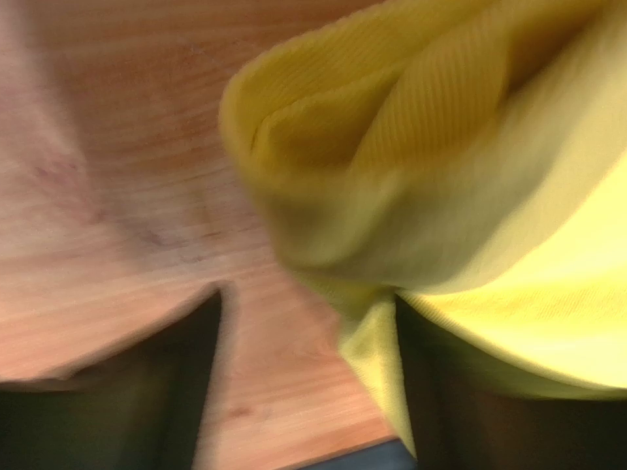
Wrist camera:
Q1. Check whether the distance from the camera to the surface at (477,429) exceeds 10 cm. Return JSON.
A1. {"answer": false}

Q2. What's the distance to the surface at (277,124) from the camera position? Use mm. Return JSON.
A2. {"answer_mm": 121}

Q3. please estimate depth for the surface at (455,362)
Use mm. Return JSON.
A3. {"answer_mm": 86}

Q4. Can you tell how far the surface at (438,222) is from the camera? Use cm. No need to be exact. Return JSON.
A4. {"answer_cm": 14}

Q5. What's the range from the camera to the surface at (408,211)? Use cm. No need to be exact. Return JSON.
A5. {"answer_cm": 13}

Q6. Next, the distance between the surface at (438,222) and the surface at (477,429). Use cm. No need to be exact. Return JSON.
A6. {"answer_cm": 7}

